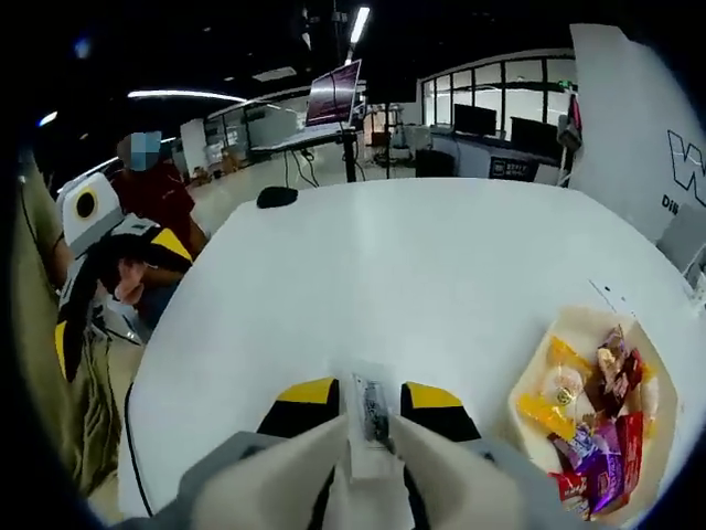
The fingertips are 3.0cm off the table.
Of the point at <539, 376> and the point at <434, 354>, the point at <539, 376> is higher.
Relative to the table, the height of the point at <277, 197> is 1.8cm.
